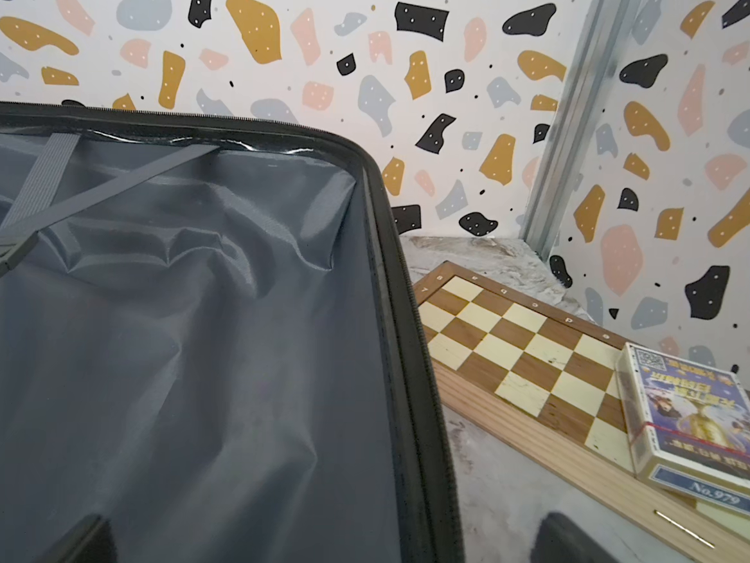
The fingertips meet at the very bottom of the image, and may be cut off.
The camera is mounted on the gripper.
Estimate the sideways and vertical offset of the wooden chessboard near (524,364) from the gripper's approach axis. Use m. The alignment correction needed for the wooden chessboard near (524,364) in the gripper frame is 0.125 metres to the right and 0.074 metres down.
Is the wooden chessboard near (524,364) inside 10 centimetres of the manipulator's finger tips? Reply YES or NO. NO
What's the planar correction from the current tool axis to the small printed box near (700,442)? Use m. Move 0.184 metres to the right and 0.070 metres down.
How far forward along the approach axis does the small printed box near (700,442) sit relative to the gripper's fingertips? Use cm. Estimated 9.9 centimetres.
